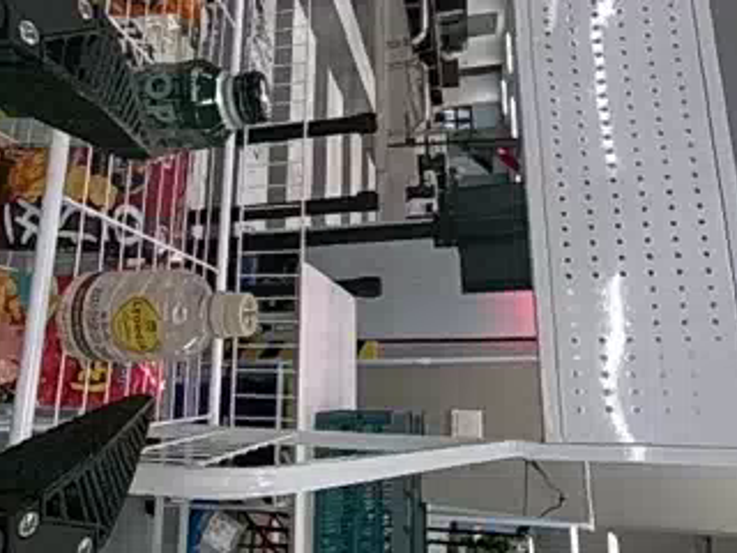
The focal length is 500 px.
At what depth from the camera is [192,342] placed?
1.013 ft

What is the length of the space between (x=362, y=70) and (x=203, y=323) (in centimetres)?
606.5

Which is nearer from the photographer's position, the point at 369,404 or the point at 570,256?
the point at 570,256

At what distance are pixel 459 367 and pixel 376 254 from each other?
605 millimetres

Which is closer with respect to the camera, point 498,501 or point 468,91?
point 498,501

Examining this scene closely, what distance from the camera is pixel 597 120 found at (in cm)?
51.4

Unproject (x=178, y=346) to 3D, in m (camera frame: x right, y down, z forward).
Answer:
(-0.118, 0.043, 0.304)

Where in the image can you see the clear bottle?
[143,314]

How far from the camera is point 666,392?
43.4 cm

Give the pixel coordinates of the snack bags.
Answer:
[24,208]

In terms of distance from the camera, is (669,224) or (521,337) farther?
(521,337)

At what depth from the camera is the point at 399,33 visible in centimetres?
670.4

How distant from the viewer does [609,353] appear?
0.448m

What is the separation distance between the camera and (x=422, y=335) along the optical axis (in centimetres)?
214.2

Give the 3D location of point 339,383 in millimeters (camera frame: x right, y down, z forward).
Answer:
(-88, 320, 1494)

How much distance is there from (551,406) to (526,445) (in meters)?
0.044

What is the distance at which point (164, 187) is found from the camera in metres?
0.581

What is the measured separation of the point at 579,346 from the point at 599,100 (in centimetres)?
26.0

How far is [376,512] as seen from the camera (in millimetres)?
1171
